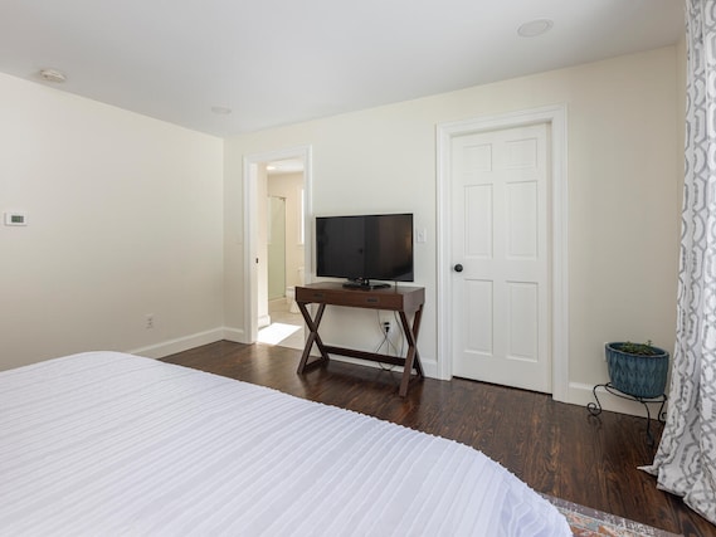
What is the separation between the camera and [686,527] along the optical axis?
1.51 m

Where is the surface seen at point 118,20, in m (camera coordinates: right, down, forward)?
(-1.30, -1.34, 1.96)

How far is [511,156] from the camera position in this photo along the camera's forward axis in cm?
287

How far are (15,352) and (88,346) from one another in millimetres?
484

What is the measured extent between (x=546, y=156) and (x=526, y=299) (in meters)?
1.06

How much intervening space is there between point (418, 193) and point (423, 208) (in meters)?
0.14

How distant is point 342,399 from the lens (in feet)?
8.75

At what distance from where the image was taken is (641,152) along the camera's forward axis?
2.44 meters

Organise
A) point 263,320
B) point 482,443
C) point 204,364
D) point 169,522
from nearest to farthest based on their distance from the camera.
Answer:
point 169,522 → point 482,443 → point 204,364 → point 263,320

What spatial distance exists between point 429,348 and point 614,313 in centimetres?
131

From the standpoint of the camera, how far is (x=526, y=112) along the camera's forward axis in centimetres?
274

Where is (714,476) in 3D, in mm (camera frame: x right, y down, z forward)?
(1410, 824, 1541)

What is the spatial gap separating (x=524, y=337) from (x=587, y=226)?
35.6 inches

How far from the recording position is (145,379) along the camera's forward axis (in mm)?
1345

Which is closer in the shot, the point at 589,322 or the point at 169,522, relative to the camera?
the point at 169,522

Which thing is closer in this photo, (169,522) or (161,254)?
(169,522)

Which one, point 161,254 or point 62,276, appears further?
point 161,254

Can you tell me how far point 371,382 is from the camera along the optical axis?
3001mm

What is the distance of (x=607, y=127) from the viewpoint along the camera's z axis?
2.52 m

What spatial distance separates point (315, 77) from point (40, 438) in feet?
8.50

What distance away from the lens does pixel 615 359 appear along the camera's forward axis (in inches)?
89.2

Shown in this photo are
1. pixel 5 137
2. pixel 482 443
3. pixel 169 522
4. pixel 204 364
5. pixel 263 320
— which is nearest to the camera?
pixel 169 522

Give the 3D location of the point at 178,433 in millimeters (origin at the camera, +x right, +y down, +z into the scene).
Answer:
(-468, 428, 946)
